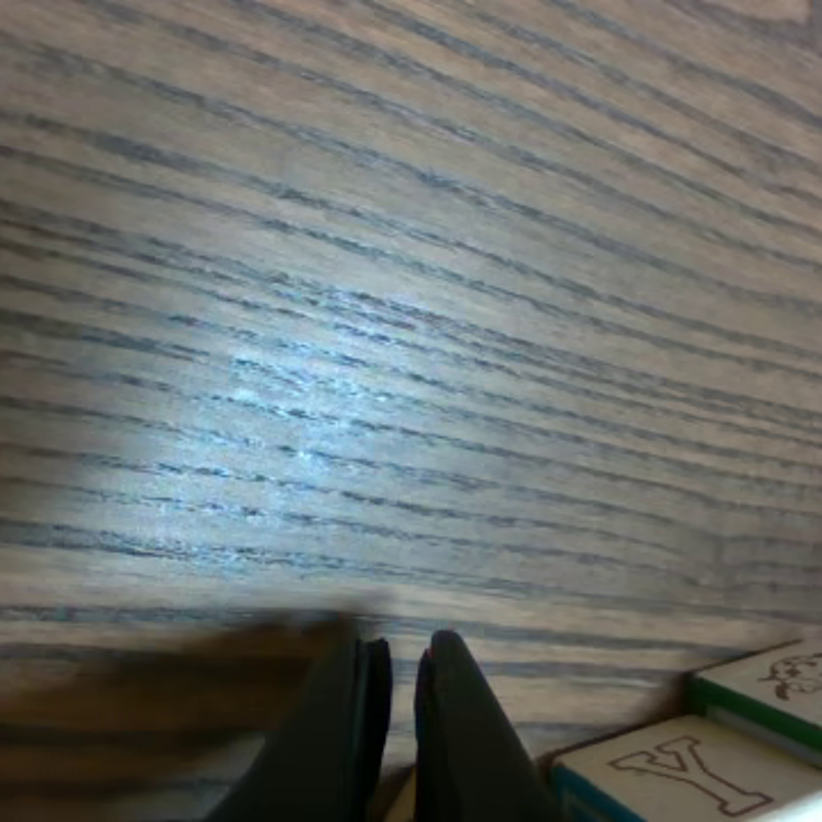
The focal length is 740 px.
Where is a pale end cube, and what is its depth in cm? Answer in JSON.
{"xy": [686, 772], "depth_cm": 10.9}
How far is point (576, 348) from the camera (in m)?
0.121
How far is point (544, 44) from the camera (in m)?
0.119
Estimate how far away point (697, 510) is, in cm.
13.1
